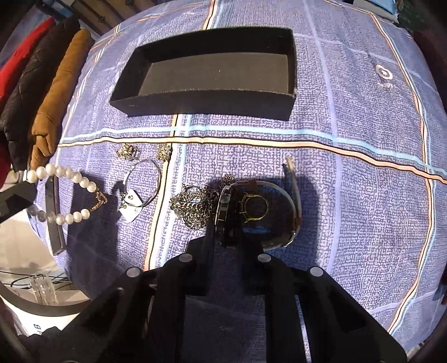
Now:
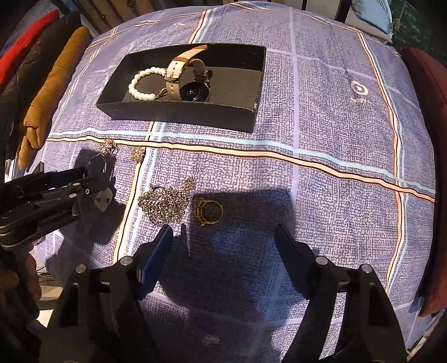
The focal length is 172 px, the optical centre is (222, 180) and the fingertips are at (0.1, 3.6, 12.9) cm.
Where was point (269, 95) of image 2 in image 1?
[300, 81]
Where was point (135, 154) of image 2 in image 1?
[161, 152]
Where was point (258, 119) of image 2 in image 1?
[293, 107]
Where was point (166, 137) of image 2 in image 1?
[194, 131]
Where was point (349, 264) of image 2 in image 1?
[387, 254]
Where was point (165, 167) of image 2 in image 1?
[197, 164]
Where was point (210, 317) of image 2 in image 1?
[255, 322]
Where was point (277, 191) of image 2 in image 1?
[323, 184]
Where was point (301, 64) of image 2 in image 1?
[325, 47]
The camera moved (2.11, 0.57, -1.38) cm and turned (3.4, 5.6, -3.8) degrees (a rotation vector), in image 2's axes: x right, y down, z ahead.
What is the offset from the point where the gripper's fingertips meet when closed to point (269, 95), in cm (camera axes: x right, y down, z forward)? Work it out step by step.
In image 1: (300, 81)
Lens distortion: too large to triangulate
Depth by eye ≈ 17.6 cm
Right of the camera ≈ 5.4 cm
Down from the camera ≈ -9.9 cm
From the fingertips = (right, down, depth) - fingertips = (5.4, -9.9, 17.6) - (0.1, 3.6, 12.9) = (5.3, -13.5, 4.7) cm
If I closed now, would that point be between the fingertips? no
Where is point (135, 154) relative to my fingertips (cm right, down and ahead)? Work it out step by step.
In image 1: (161, 152)
Lens distortion: too large to triangulate
Depth by eye ≈ 17.9 cm
Right of the camera ≈ -10.1 cm
Down from the camera ≈ -3.1 cm
From the fingertips = (right, down, depth) - fingertips = (-10.1, -3.1, 17.9) - (0.1, 3.6, 12.9) = (-10.2, -6.7, 5.0) cm
If I closed now, would that point be between the fingertips? no
